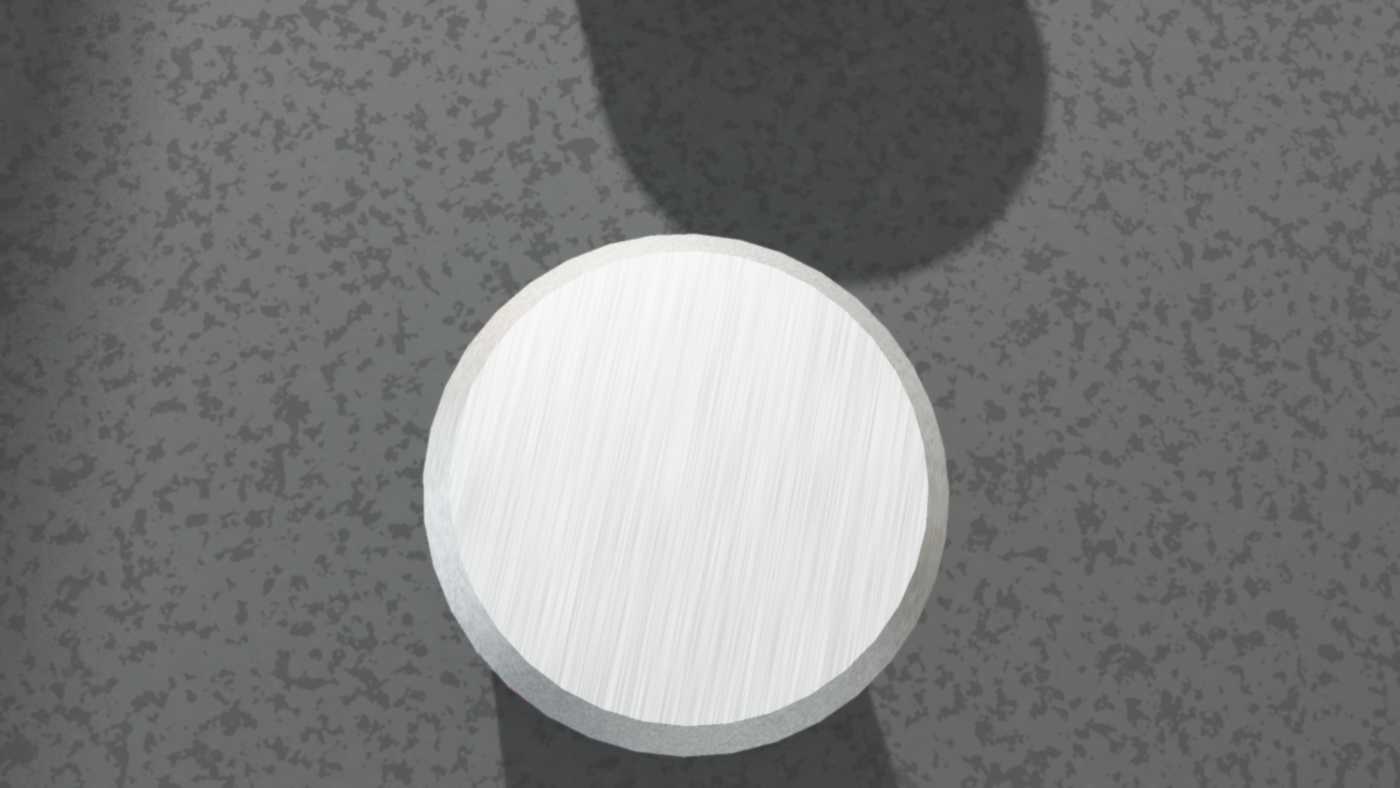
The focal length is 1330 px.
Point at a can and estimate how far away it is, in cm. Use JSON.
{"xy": [685, 495], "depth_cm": 18.3}
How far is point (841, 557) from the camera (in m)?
0.183
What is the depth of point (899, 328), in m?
0.307
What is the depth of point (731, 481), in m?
0.184
